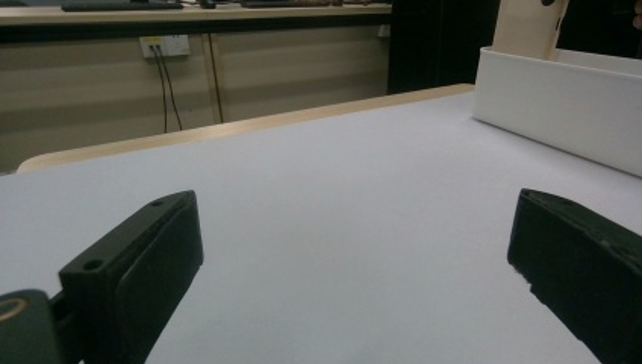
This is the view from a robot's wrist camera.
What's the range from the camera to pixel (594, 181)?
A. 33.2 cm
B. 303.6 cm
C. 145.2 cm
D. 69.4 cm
A.
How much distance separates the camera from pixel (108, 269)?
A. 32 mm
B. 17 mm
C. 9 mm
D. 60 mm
D.
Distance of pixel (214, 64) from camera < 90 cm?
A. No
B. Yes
A.
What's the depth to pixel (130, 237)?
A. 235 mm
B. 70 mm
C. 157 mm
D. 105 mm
B.
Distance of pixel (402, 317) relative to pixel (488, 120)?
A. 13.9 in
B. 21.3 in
A.
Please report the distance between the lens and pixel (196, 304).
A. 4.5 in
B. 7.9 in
B.
